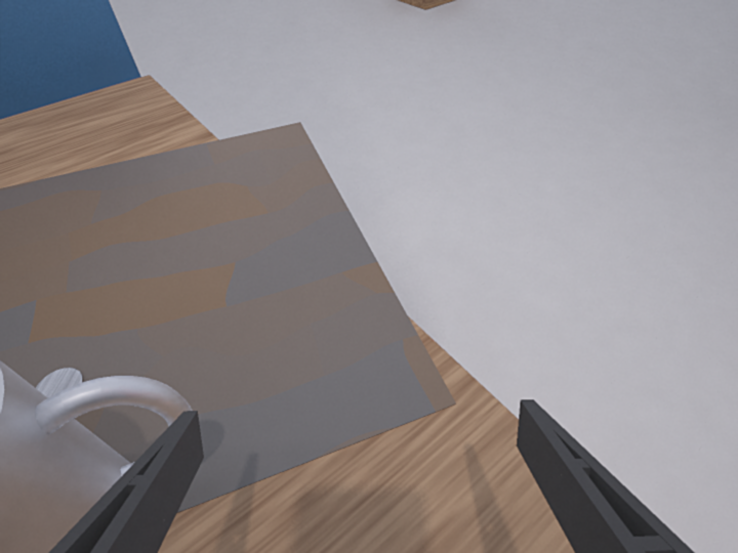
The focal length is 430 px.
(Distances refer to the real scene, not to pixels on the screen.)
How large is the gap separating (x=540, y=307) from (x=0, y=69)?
1075 millimetres

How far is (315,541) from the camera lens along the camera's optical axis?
0.188m

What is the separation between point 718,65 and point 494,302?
5.858 ft

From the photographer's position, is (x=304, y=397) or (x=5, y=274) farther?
(x=5, y=274)

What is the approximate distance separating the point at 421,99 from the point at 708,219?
110.4cm

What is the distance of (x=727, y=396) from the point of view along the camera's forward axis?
0.894m

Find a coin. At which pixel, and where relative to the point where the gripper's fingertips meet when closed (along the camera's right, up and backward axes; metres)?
(59, 381), offset (-0.170, -0.012, -0.110)

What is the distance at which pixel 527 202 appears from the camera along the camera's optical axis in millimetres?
1338

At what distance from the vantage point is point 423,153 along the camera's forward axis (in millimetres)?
1545

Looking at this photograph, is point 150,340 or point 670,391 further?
point 670,391

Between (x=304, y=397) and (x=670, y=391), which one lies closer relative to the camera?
(x=304, y=397)

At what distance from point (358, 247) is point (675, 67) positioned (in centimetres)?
229.6

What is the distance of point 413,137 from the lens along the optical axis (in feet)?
5.304

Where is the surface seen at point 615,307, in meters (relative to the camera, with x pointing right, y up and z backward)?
(0.599, -0.076, -1.057)

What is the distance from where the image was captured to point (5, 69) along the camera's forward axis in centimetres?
53.5

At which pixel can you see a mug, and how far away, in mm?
(62,458), 143 mm

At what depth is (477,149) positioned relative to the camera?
154.8cm

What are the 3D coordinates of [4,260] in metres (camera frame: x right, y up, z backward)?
(-0.263, 0.011, -0.314)

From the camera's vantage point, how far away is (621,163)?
1454mm
